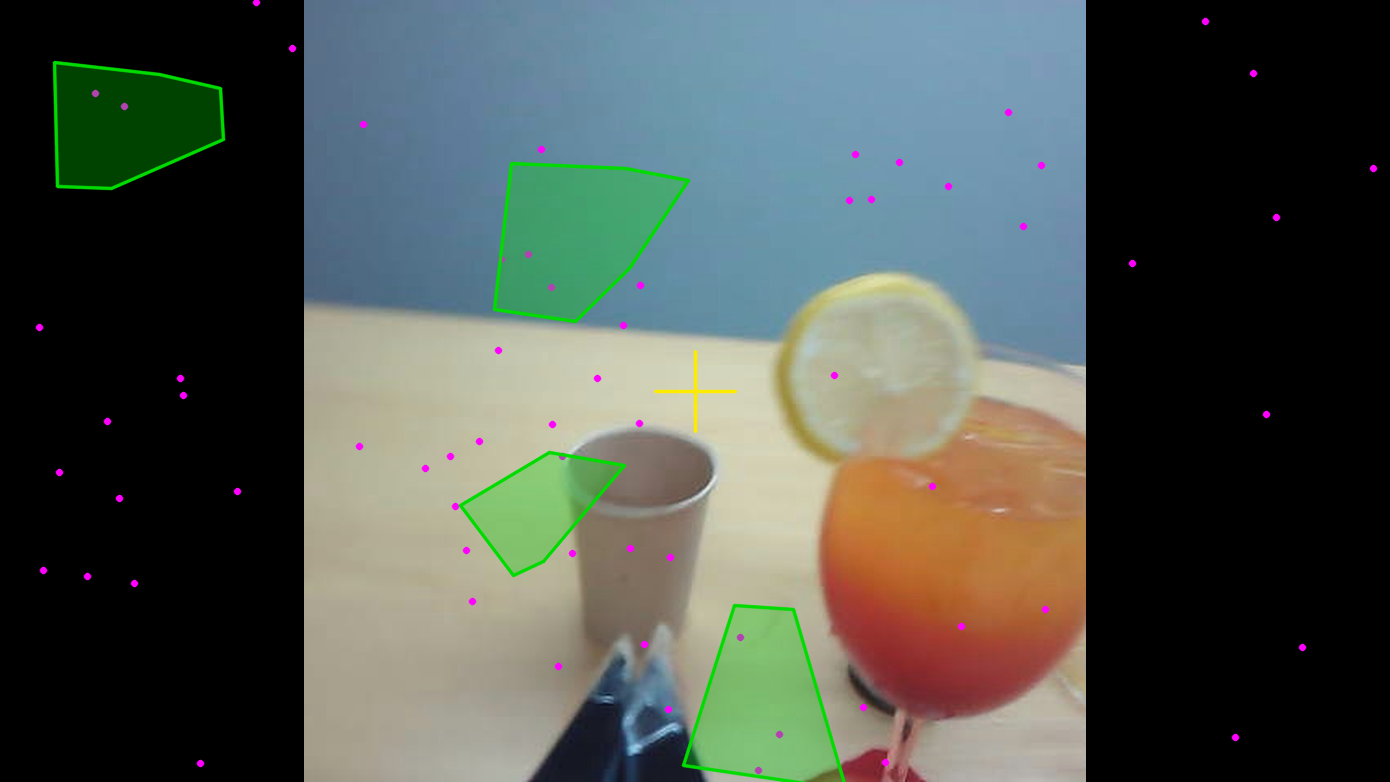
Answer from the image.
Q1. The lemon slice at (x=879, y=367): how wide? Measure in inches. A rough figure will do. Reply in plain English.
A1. The width of the lemon slice at (x=879, y=367) is 2 inches.

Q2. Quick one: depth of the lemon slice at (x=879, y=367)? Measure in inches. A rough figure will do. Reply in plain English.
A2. As far as I can tell, the lemon slice at (x=879, y=367) is 7 inches from the camera.

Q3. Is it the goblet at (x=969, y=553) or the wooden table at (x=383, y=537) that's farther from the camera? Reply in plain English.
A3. Of the goblet at (x=969, y=553) and the wooden table at (x=383, y=537), the more distant from the viewpoint is the wooden table.

